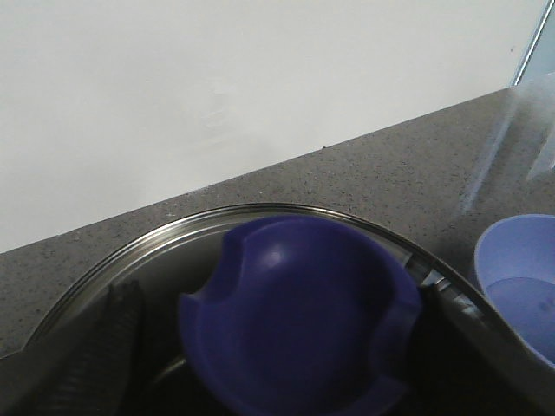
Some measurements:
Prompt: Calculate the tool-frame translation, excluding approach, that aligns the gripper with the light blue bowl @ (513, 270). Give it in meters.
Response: You'd move 0.187 m to the right and 0.105 m down.

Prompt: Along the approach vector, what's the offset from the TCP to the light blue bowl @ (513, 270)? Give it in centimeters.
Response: It's 19.4 cm.

